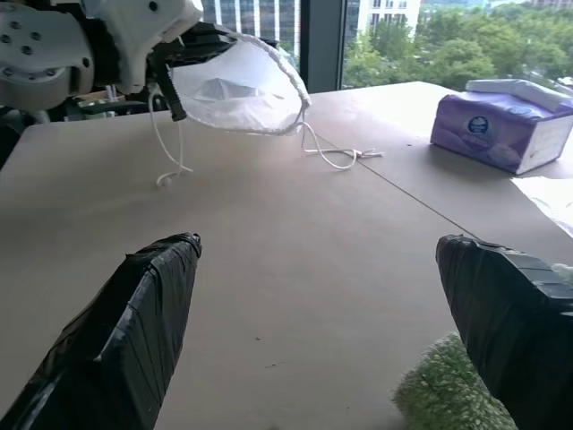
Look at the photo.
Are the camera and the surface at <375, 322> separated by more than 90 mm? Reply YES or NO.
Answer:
YES
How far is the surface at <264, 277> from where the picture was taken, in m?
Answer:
0.255 m
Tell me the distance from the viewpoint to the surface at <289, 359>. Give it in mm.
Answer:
198 mm
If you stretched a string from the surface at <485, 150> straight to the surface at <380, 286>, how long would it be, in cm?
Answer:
26.9 cm
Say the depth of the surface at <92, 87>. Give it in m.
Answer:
0.280 m
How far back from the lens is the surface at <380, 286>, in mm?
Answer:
246 mm
